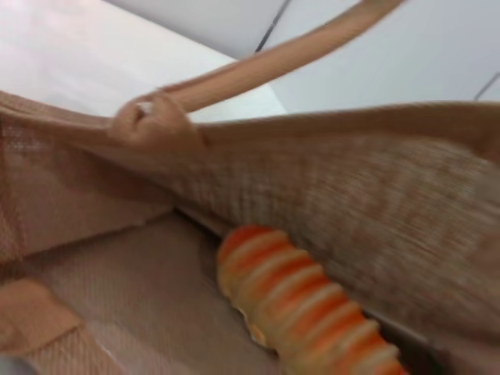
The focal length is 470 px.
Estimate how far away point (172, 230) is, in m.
0.301
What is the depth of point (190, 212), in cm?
30.9
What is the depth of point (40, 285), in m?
0.223
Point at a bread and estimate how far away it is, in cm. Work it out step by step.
Location: (305, 305)
Edge pixels: (271, 349), (337, 284)
Apparent size = sqrt((337 - 271)^2 + (349 - 284)^2) = 93 px
Physical size: about 5.2 cm
Depth = focal length * physical size / apparent size = 470 * 5.2 / 93 = 26.3 cm
